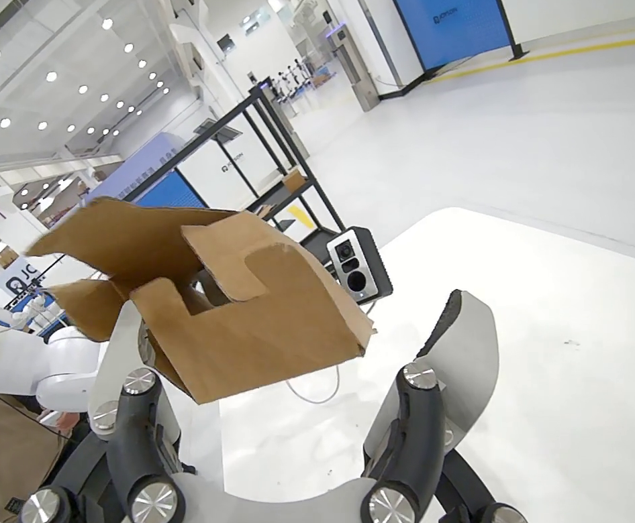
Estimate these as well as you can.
Query: What's the distance from my viewpoint to the spot at x=215, y=22 (m)? Just the number.
Result: 5.11
Query: Of the two, the spot at x=362, y=206 and the spot at x=214, y=10, which one is farther back?
Result: spot at x=214, y=10
Query: depth of the spot at x=505, y=117
I need it in m. Just the number.
Result: 2.22
Query: Camera distance of the spot at x=423, y=62 (m)? Just the number.
Result: 3.89
Query: The spot at x=335, y=112 from the spot at x=423, y=62, distance (m)? Just the number.
Result: 1.45
Query: I'd like the distance from the camera to the spot at x=335, y=112. I need it in m. Just the number.
Result: 4.96
Query: Does the spot at x=564, y=1 fall at a range of less than 1 metre from the camera? Write 1 for yes and 0 for no.
Result: 0
